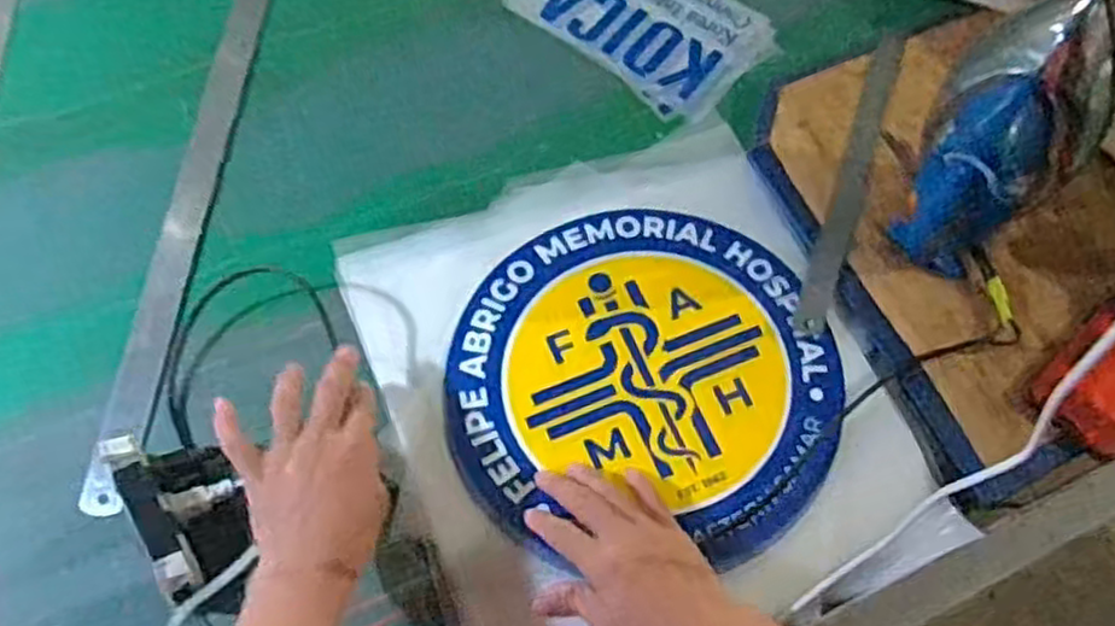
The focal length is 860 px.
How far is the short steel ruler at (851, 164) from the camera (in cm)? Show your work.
Opposite edges: (899, 31), (805, 335)
Actual size ≈ 26.8 cm
Size in pixels = √((899 - 805)² + (335 - 31)²) = 318 px
Depth = focal length · actual size / size in pixels = 860 · 26.8 / 318 = 72.5 cm
